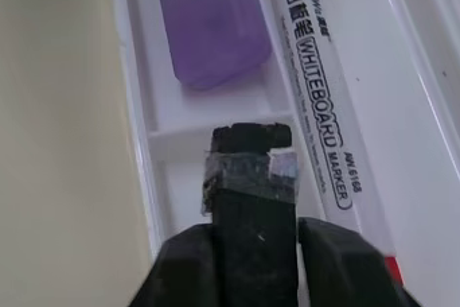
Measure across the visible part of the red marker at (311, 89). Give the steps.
Real size ≈ 1.4 cm
Edges: (293, 95), (345, 80)
Size in pixels = √((345 - 293)² + (95 - 80)²) = 54 px
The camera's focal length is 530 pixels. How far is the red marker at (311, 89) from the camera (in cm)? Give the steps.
Depth = focal length · real size / size in pixels = 530 · 1.4 / 54 = 13.7 cm
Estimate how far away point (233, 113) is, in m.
0.150
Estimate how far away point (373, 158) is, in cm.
14.6
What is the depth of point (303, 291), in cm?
10.0
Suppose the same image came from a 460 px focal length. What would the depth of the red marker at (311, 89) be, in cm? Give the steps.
Depth = focal length · real size / size in pixels = 460 · 1.4 / 54 = 11.9 cm
